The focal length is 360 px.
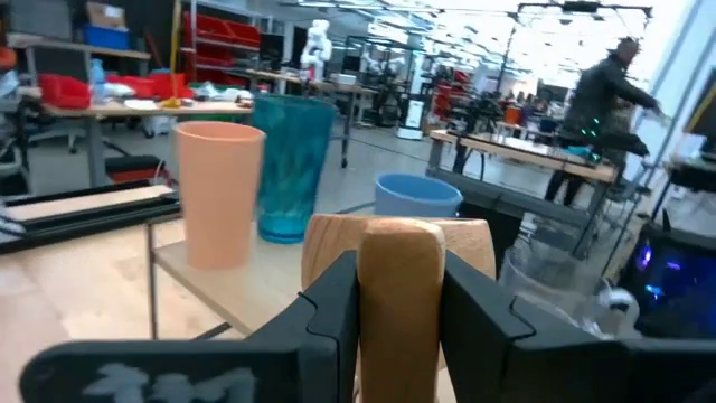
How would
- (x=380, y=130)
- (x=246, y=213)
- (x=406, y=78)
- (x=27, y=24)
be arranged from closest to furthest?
(x=246, y=213), (x=27, y=24), (x=406, y=78), (x=380, y=130)

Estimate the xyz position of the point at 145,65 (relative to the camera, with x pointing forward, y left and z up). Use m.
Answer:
(4.187, 2.502, 1.608)

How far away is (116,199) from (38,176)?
2.737 m

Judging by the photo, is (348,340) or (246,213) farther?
(246,213)

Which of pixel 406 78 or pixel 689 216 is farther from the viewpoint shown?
pixel 406 78

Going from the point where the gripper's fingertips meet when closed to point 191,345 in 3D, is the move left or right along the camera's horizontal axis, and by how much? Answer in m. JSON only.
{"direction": "left", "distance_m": 0.027}

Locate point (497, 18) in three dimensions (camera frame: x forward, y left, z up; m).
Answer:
(4.500, -1.728, 2.316)

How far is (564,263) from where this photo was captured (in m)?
0.311

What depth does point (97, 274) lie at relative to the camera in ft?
1.756

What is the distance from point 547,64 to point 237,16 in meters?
4.046

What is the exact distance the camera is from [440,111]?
16.174 ft

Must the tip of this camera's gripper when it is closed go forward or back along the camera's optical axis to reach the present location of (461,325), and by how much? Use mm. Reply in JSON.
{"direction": "back", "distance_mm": 31}

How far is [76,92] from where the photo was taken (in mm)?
1875

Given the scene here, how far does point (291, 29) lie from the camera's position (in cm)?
522.2

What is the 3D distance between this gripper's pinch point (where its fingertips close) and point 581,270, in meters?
0.259

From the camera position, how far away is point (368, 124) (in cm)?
576.0

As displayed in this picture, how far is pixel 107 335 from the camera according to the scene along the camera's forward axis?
43.3cm

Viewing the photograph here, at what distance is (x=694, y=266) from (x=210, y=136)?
260.9 centimetres

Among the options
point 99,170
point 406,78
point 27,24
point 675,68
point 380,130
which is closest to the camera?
point 99,170

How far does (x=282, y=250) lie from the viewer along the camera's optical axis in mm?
403

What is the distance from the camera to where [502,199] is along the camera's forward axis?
241.3 cm

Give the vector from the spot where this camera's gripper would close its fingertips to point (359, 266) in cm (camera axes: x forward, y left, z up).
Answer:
(-2.2, 1.1, 0.3)

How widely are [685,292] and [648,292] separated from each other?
16.3 cm

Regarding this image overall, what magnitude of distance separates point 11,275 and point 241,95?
275.6cm

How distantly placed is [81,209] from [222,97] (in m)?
2.430

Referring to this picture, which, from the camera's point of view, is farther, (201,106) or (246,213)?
(201,106)

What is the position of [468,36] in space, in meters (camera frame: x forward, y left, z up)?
(4.768, -1.441, 2.210)
